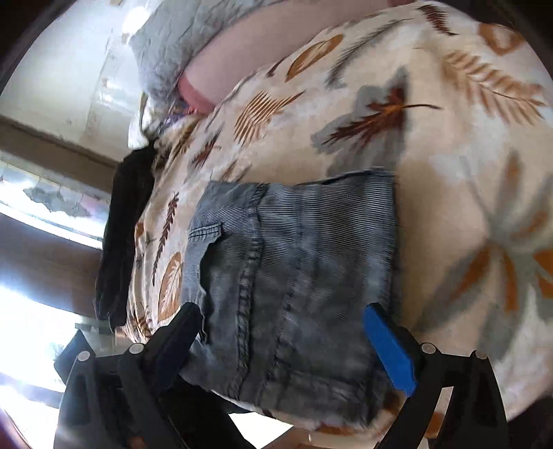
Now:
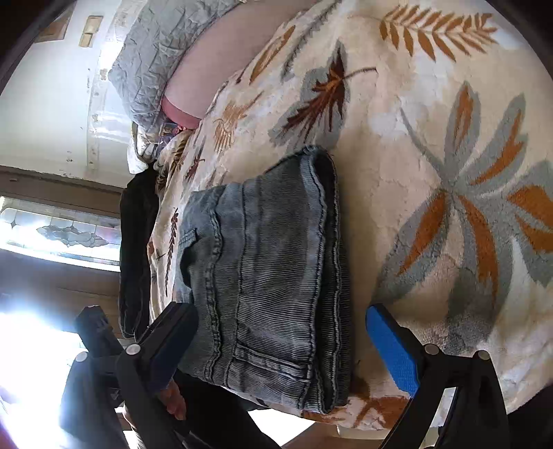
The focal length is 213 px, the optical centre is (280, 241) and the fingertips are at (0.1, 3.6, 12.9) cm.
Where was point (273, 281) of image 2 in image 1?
[330, 302]
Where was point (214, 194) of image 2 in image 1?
[251, 191]
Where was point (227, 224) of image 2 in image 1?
[271, 229]
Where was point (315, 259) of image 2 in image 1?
[377, 286]
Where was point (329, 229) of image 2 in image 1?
[393, 259]
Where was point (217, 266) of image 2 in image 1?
[259, 275]
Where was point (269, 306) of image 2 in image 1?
[324, 327]
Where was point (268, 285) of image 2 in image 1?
[324, 305]
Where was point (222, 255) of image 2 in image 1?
[262, 262]
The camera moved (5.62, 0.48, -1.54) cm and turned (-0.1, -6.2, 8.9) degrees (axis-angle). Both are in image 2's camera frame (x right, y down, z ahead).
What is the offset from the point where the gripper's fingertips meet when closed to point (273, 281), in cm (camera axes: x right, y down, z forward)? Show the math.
Match in image 1: (330, 302)
Lens distortion: small
With the camera's turn undone = (330, 302) rotated by (0.1, 6.2, -8.9) degrees = (364, 293)
Parallax in x = 364 - 273 = 91 px
Pixels from centre = 364 - 280 = 84 px
Depth = (focal length * move right - pixels from centre * move ahead) / parallax = (213 * 5.62 - 84 * (-1.54)) / 91 = (1197.06 - (-129.36)) / 91 = 1326.42 / 91 = 14.6 cm
Right of the camera = (x - centre x) * depth / focal length = (273 - 280) * 14.6 / 213 = -0.5 cm
Down from the camera = (y - centre y) * depth / focal length = (281 - 241) * 14.6 / 213 = 2.7 cm
From the fingertips = (right, down, depth) - fingertips = (-0.5, 2.7, 14.6) - (0.1, 3.6, 12.9) = (-0.6, -0.9, 1.7) cm
If I closed now, would that point be between the fingertips? no
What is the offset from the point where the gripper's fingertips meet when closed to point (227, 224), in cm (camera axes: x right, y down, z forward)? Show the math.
Match in image 1: (271, 229)
Lens distortion: small
With the camera's turn undone = (271, 229) rotated by (0.1, 6.2, -8.9) degrees = (292, 228)
Parallax in x = 292 - 227 = 65 px
Pixels from centre = 292 - 280 = 12 px
Depth = (focal length * move right - pixels from centre * move ahead) / parallax = (213 * 5.62 - 12 * (-1.54)) / 65 = (1197.06 - (-18.48)) / 65 = 1215.54 / 65 = 18.7 cm
Right of the camera = (x - centre x) * depth / focal length = (227 - 280) * 18.7 / 213 = -4.7 cm
Down from the camera = (y - centre y) * depth / focal length = (224 - 241) * 18.7 / 213 = -1.5 cm
From the fingertips = (right, down, depth) - fingertips = (-4.7, -1.5, 18.7) - (0.1, 3.6, 12.9) = (-4.8, -5.1, 5.8) cm
If I closed now, would that point be between the fingertips? no
